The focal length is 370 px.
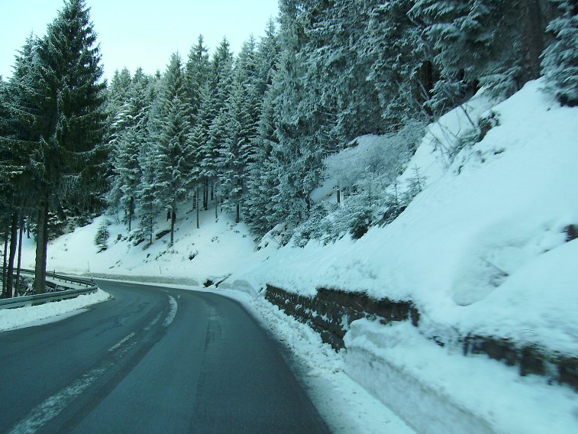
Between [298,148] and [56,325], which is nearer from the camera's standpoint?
[56,325]

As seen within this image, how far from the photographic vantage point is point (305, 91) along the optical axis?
22.3 metres

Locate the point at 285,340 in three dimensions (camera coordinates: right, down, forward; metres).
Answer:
(-0.08, 2.59, 7.72)

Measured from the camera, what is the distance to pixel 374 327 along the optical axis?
460 centimetres

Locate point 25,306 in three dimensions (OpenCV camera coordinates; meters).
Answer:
(-9.25, 3.12, 12.91)

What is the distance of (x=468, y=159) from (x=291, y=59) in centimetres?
1938

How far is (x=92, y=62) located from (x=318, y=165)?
13549mm

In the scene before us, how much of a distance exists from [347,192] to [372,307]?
13760mm

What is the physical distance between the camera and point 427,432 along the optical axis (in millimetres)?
3064

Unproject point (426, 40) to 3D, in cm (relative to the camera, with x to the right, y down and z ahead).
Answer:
(474, -609, 1257)

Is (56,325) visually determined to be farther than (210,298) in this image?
No

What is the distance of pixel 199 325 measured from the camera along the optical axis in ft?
32.1

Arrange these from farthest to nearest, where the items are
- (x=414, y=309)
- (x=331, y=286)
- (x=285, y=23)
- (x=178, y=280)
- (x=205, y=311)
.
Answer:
1. (x=178, y=280)
2. (x=285, y=23)
3. (x=205, y=311)
4. (x=331, y=286)
5. (x=414, y=309)

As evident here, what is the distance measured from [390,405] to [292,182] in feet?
73.0

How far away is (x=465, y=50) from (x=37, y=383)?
458 inches

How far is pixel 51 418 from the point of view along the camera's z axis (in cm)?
355

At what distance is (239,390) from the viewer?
4.49 metres

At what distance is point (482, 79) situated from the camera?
888cm

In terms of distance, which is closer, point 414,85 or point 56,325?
point 56,325

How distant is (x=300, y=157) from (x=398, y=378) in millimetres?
21379

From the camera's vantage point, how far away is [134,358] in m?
5.95

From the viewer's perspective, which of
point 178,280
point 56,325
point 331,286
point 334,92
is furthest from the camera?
point 178,280

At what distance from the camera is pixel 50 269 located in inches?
2096
